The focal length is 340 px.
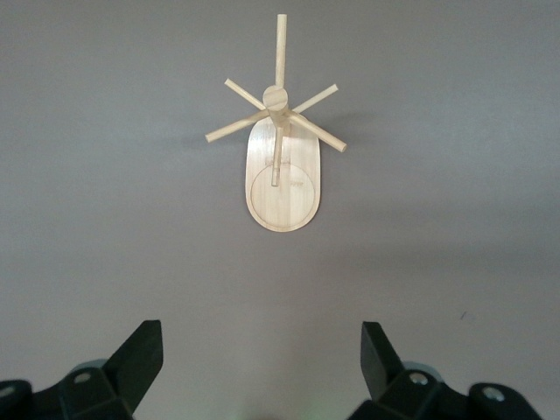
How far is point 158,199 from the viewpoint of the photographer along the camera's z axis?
25.40 inches

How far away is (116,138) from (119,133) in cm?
1.1

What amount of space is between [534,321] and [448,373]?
0.634 feet

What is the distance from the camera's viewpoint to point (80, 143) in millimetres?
635

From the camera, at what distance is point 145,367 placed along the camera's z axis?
0.133 metres

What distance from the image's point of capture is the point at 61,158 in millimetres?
640

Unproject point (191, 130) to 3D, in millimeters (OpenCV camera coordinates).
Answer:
(-169, -153, 626)

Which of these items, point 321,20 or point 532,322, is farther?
point 532,322

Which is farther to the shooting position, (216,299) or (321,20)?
(216,299)

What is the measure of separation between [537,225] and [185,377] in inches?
29.62

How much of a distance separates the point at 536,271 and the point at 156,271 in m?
0.735

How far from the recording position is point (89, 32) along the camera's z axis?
0.607 metres

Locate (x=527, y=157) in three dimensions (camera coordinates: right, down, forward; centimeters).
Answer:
(44.7, -10.4, 61.4)

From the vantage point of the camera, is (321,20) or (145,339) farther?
(321,20)

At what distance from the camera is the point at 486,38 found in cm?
58.9

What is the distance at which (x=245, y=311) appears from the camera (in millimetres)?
672

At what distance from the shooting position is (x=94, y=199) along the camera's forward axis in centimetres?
64.9

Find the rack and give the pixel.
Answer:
[282,188]
